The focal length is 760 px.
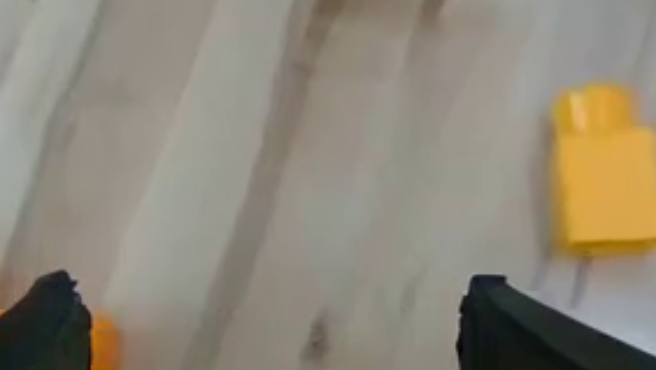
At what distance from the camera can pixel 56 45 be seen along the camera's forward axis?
34.3cm

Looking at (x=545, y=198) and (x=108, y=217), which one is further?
(x=108, y=217)

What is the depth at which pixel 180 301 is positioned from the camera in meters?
0.31

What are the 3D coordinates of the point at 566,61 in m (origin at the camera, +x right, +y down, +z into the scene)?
(0.090, -0.048, 0.307)

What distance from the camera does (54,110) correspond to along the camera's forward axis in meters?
0.34

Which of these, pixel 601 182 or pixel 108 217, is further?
pixel 108 217

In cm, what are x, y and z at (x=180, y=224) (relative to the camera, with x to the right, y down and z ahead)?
(-6.3, 1.7, 31.4)

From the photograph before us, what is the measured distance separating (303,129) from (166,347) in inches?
4.19

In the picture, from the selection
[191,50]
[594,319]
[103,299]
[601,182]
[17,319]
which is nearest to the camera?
[17,319]

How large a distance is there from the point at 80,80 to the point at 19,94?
3.2 cm

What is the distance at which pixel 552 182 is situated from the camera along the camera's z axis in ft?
0.97

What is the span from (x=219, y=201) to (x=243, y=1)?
0.299 feet

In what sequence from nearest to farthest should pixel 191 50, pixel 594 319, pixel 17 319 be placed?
1. pixel 17 319
2. pixel 594 319
3. pixel 191 50

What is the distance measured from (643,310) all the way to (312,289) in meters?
0.12

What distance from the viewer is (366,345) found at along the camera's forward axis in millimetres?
293

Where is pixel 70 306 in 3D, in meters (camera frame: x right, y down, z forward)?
(-0.032, 0.015, 0.091)

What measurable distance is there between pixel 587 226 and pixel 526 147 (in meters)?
0.05

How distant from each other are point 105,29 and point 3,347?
0.948 ft

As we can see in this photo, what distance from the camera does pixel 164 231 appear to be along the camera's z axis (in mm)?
314

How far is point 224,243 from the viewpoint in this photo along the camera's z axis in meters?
0.31

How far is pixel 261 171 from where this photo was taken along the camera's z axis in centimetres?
31.4

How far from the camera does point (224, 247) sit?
309 mm

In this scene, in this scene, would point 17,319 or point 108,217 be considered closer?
point 17,319
